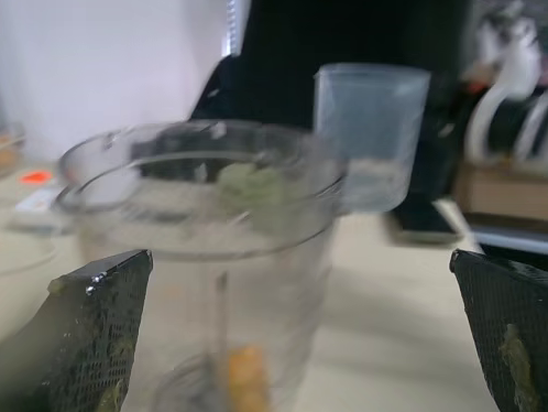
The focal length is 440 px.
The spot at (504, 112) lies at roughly 13.9 inches from the camera.
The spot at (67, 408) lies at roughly 2.3 inches from the camera.
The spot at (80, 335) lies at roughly 2.4 inches from the camera.
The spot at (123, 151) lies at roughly 9.0 inches from the camera.
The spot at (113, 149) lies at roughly 8.9 inches from the camera.
